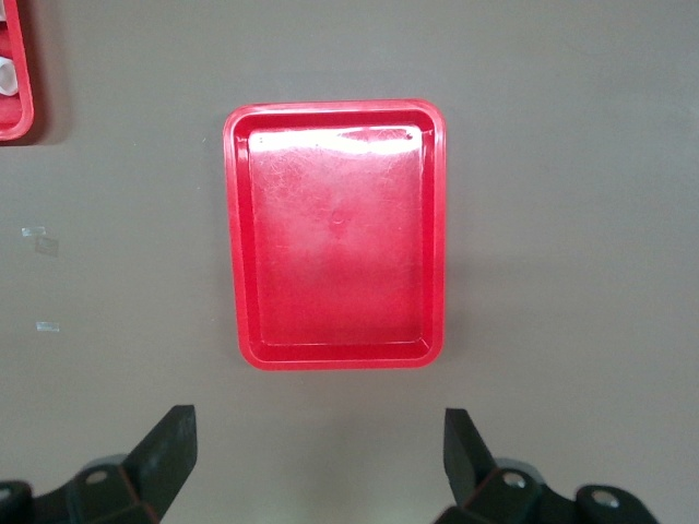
0.2 meters wide hole, the red tray at pixel 335,182 pass or not
Reply YES or NO. Answer: NO
how far away is the red tray at pixel 335,182 from the camera in this shot Answer: 0.537 meters
